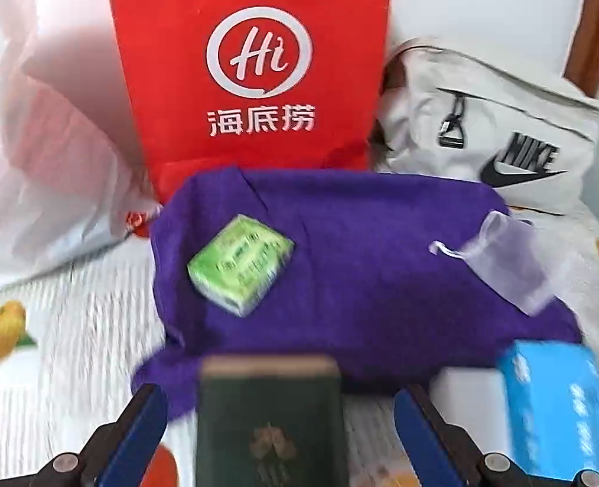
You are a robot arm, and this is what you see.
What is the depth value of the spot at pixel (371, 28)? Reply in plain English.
Approximately 27.0 cm.

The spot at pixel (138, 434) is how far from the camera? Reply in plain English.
That's 8.0 cm.

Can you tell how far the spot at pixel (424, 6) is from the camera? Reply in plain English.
38.6 cm or so.

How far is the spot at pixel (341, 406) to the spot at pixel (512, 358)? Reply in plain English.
Approximately 13.7 cm.

